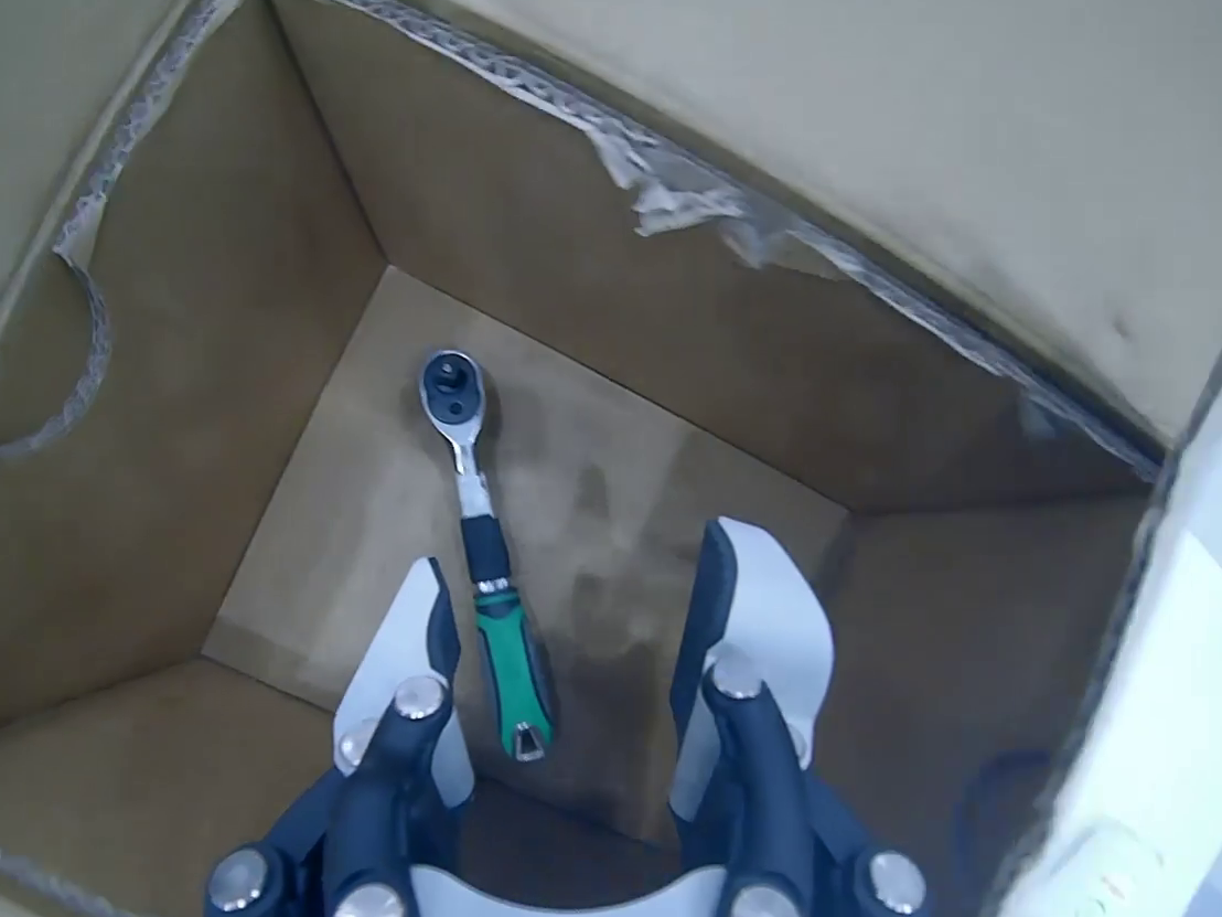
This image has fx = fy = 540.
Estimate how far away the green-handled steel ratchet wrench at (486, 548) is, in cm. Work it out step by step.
True size: about 19.9 cm
Endpoints: (443, 351), (534, 760)
Size in pixels = sqrt((534 - 443)^2 + (760 - 351)^2) = 419 px
Distance from the camera = focal length * true size / size in pixels = 540 * 19.9 / 419 = 25.6 cm
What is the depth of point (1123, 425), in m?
0.14
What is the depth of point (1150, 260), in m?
0.14
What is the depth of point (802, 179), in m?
0.13
